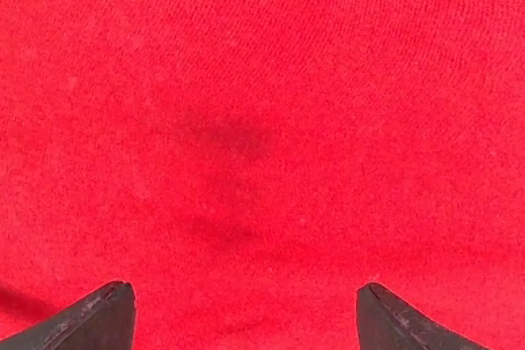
Distance, please: fingertips to the red cloth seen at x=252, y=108. A rough figure will do.
7 cm.
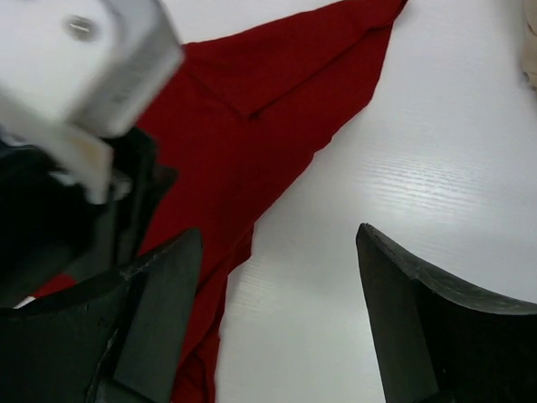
Distance, please: fingertips to the large dark red cloth t-shirt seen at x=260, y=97. A rough figure will do.
21 cm.
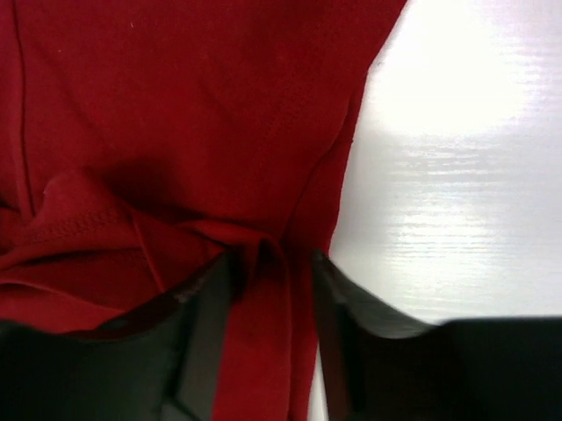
Distance, please: fingertips to the red fabric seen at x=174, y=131. A rough figure will do.
7 cm.
